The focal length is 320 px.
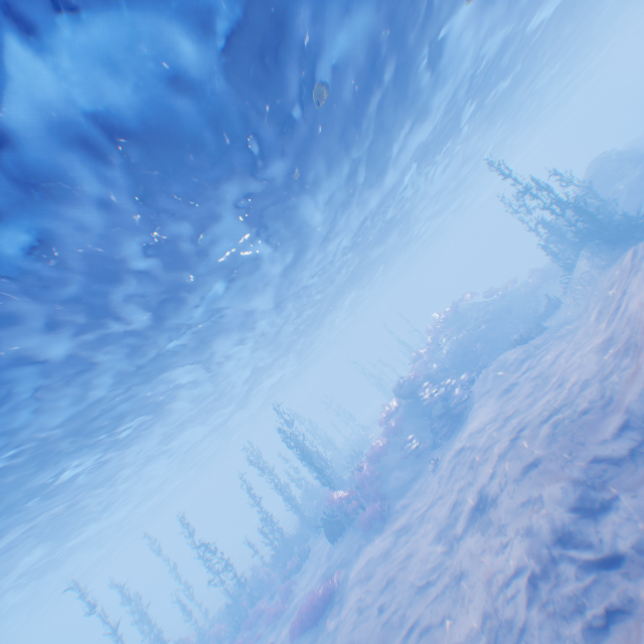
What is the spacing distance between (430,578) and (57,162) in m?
13.7

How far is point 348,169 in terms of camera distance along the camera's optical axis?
15.1 metres

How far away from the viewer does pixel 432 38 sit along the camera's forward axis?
12375 millimetres

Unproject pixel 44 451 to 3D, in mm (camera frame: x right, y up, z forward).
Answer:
(-12046, -5619, 13992)

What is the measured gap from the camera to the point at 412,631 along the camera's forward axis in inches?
324

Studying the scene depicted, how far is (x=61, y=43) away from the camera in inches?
207

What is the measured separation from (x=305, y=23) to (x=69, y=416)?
1612cm

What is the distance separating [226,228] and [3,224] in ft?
20.5

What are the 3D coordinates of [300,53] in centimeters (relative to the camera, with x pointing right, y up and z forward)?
(-58, 719, 863)

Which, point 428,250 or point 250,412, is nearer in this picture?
point 250,412

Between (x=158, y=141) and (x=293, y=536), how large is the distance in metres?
26.8

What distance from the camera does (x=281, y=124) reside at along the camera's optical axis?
393 inches

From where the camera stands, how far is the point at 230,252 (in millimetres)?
13117

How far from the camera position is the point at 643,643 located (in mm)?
4180

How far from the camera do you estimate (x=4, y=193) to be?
20.2 feet

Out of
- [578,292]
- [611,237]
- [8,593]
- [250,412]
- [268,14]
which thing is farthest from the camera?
[250,412]

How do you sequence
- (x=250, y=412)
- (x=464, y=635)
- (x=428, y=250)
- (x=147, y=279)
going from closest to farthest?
(x=464, y=635) < (x=147, y=279) < (x=250, y=412) < (x=428, y=250)

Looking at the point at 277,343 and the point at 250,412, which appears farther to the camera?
the point at 250,412

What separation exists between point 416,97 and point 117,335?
16.3m

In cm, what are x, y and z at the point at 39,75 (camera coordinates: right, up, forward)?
(-468, 408, 534)

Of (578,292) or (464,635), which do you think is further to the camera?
(578,292)

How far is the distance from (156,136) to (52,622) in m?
91.2

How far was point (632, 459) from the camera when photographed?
592 cm
